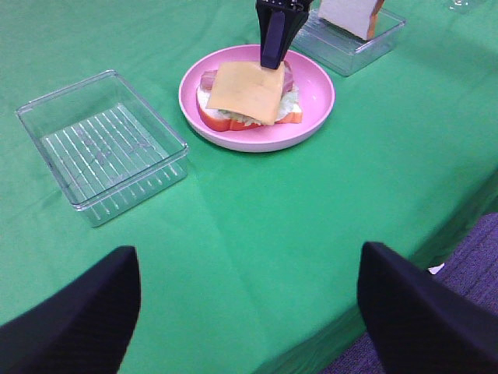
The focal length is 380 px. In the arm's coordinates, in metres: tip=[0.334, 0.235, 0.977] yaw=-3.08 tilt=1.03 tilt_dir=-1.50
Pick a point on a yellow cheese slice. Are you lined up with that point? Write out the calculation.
Yellow cheese slice: pixel (246, 89)
Going straight down, the gripper lands: below the image
Error right in the image ≈ 0.002 m
Error up in the image ≈ 0.337 m
Image right, in the arm's axes = (cos(yaw), sin(yaw)) = (cos(-3.08), sin(-3.08)) = (-0.998, -0.062)
Image up, in the arm's axes = (-sin(yaw), cos(yaw)) = (0.062, -0.998)
Move = error right × image right + error up × image up = 0.002 × (-0.998, -0.062) + 0.337 × (0.062, -0.998) = (0.019, -0.336) m
Goal = tip + move = (0.334, 0.235) + (0.019, -0.336) = (0.353, -0.101) m
Length of the move = √(0.019² + (-0.336)²) = 0.337 m
Lined up (within 0.02 m)? 0.337 ≥ 0.02, so no
